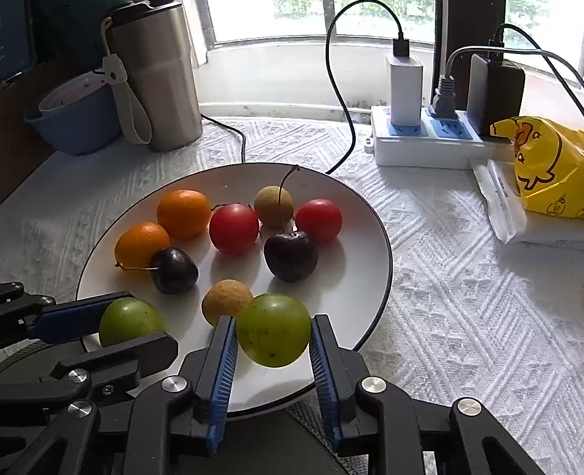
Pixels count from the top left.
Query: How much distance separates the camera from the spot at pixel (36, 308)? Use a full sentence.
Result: Seen from the camera, the spot at pixel (36, 308) lies at a depth of 11.3 centimetres.
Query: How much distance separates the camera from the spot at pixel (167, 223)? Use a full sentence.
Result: Seen from the camera, the spot at pixel (167, 223) lies at a depth of 19.6 centimetres.
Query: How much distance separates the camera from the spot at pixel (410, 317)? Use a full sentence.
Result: Seen from the camera, the spot at pixel (410, 317) lies at a depth of 16.0 centimetres.
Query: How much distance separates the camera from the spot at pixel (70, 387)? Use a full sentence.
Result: Seen from the camera, the spot at pixel (70, 387) lies at a depth of 7.8 centimetres.
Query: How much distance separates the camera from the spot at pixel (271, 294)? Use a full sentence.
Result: Seen from the camera, the spot at pixel (271, 294) lies at a depth of 11.8 centimetres.
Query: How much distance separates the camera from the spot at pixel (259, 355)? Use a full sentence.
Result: Seen from the camera, the spot at pixel (259, 355) lies at a depth of 11.1 centimetres.
